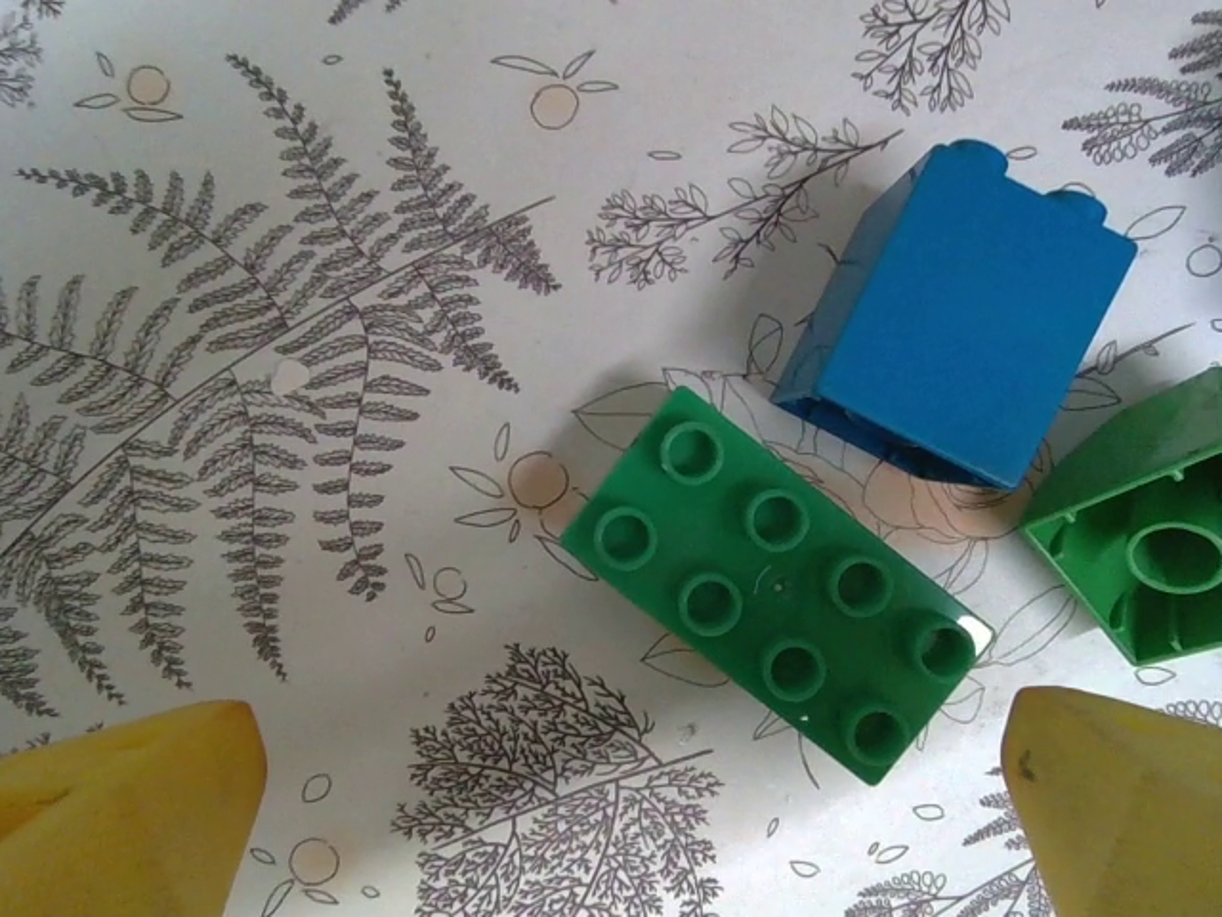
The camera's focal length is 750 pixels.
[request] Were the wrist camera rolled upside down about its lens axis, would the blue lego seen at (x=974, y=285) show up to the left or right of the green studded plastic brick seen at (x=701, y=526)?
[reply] Left.
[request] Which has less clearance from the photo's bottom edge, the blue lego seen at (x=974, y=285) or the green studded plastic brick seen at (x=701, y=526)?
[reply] The green studded plastic brick.
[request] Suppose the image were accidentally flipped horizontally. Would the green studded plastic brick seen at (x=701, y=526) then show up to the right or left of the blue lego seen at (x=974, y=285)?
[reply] Right.
